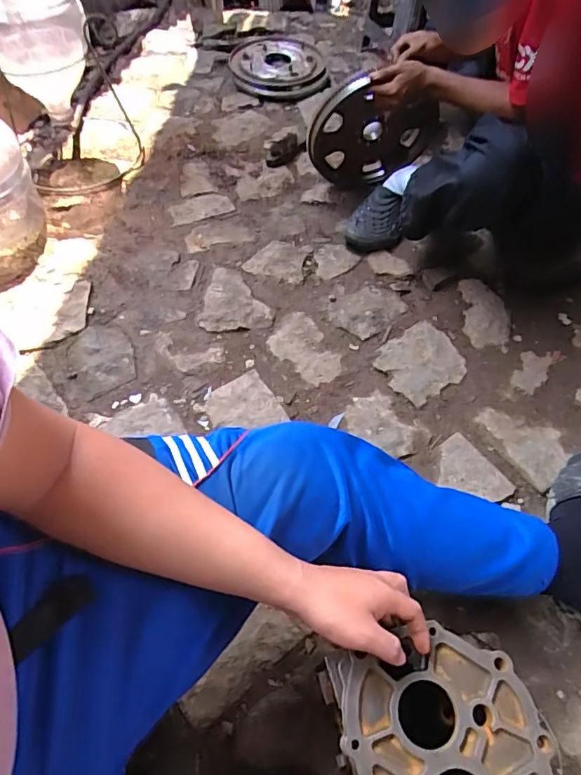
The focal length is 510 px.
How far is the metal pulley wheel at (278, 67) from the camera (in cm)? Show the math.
Edge pixels: (228, 66), (326, 66)
Physical size ≈ 32.0 cm
Size in the image = 326 - 228 = 98 px
Distance from the camera = focal length × physical size / size in the image = 510 × 32.0 / 98 = 166.5 cm
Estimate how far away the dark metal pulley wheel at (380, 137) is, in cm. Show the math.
Edge pixels: (317, 110), (421, 154)
Physical size ≈ 27.8 cm
Size in the image = √((421 - 317)² + (154 - 110)²) = 113 px
Distance from the camera = focal length × physical size / size in the image = 510 × 27.8 / 113 = 125.5 cm
